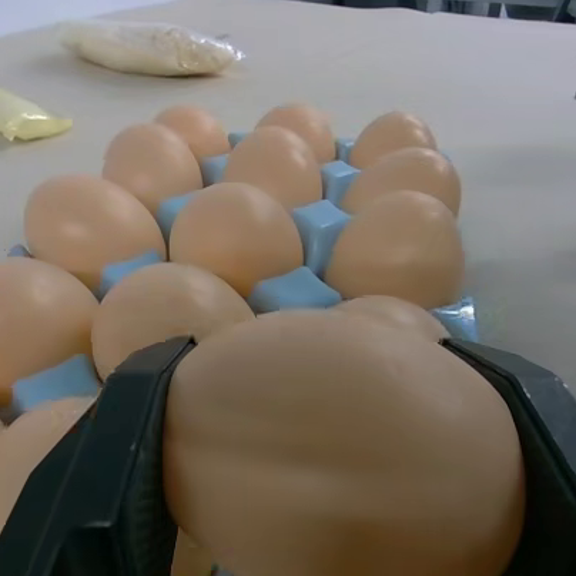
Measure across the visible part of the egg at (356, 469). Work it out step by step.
Actual size ≈ 4.4 cm
Opposite edges: (164, 469), (522, 469)
Size in the image = 522 - 164 = 358 px
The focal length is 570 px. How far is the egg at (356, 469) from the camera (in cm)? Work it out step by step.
Distance = focal length · actual size / size in the image = 570 · 4.4 / 358 = 7.0 cm
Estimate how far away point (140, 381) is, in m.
0.077
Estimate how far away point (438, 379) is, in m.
0.069
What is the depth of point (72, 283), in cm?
15.6
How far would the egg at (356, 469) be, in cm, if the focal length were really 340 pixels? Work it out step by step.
Distance = focal length · actual size / size in the image = 340 · 4.4 / 358 = 4.2 cm
